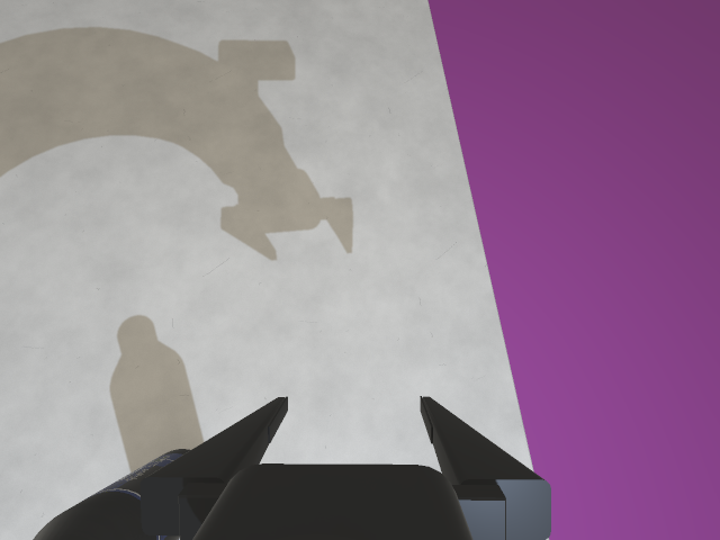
| depth at the bottle at [109, 510] | 17.5 centimetres |
| point [543, 63] z distance from camera | 179.7 centimetres |
| far object point [277, 32] vs point [270, 375] | point [277, 32] |
| deeper object, point [7, 233] vs point [39, 429] | point [7, 233] |
